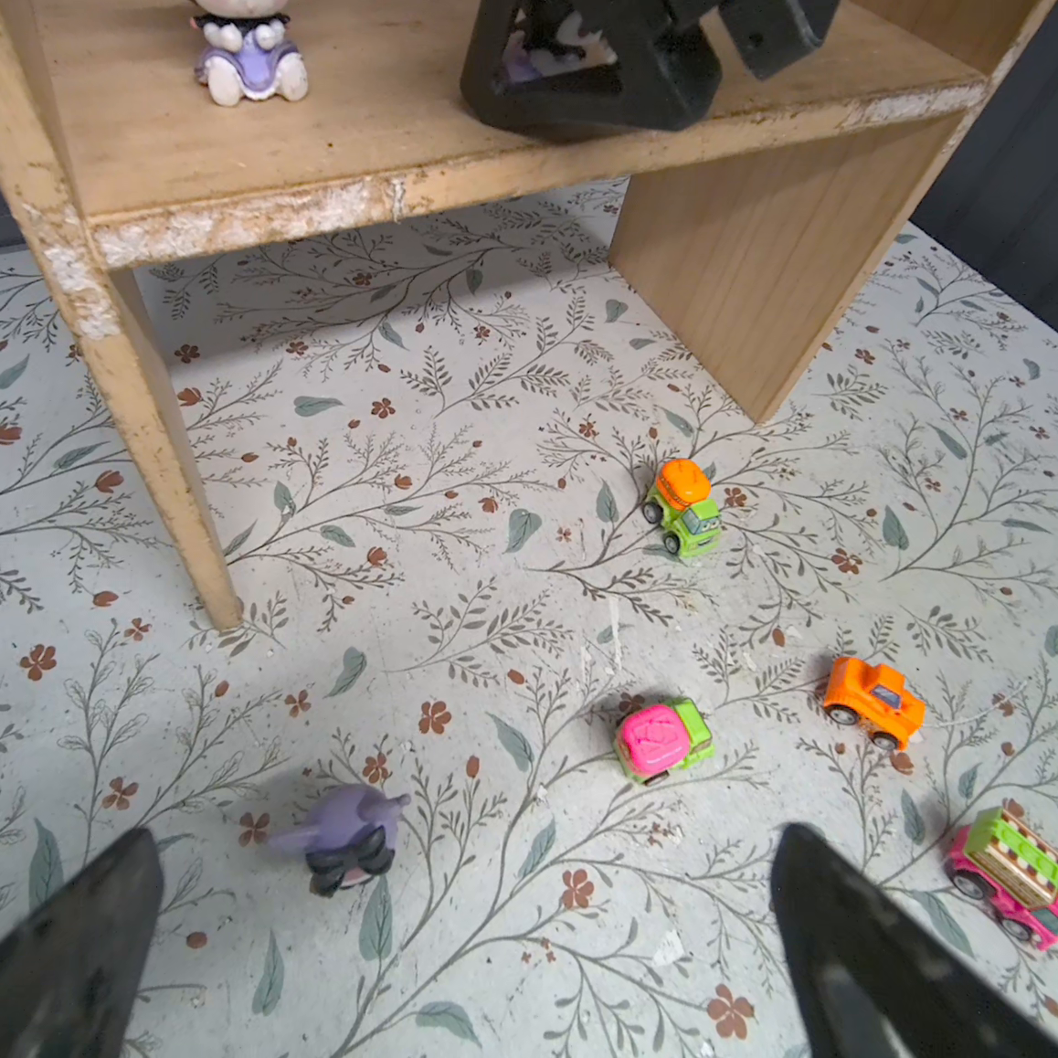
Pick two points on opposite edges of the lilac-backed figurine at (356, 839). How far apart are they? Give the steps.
Physical size: about 3.6 cm
Edge pixels: (320, 796), (383, 872)
Size in the image = sqrt((383 - 320)^2 + (872 - 796)^2) = 99 px
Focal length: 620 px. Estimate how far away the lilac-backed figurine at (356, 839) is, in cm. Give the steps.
Distance = focal length * physical size / size in the image = 620 * 3.6 / 99 = 22.5 cm
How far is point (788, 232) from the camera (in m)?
0.383
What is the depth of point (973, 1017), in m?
0.060
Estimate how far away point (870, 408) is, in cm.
47.3
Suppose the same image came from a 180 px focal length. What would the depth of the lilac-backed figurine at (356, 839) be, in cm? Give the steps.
Distance = focal length * physical size / size in the image = 180 * 3.6 / 99 = 6.5 cm
